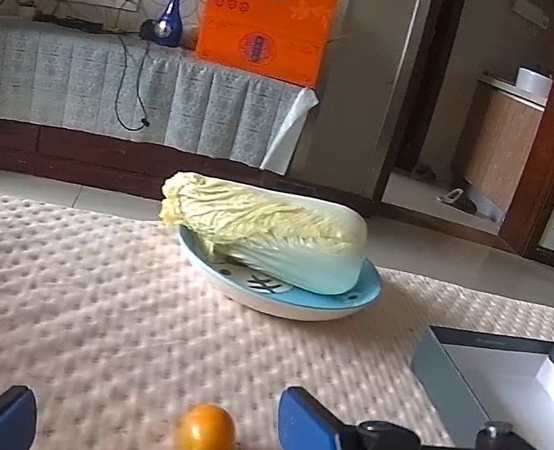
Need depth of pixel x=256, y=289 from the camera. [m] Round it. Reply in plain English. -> The camera sees pixel x=256, y=289 at a depth of 0.50 m.
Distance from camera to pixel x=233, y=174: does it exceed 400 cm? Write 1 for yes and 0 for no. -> 0
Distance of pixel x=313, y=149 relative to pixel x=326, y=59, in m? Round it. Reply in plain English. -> distance from pixel x=326, y=59 to pixel x=313, y=149 is roughly 0.37 m
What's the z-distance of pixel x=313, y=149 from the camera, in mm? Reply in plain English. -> The camera is separated from pixel x=313, y=149 by 2260 mm.
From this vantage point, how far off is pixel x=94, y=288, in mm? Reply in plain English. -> The z-distance from the camera to pixel x=94, y=288 is 424 mm.
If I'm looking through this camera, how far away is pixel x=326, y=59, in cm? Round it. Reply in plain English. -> The camera sees pixel x=326, y=59 at a depth of 211 cm.
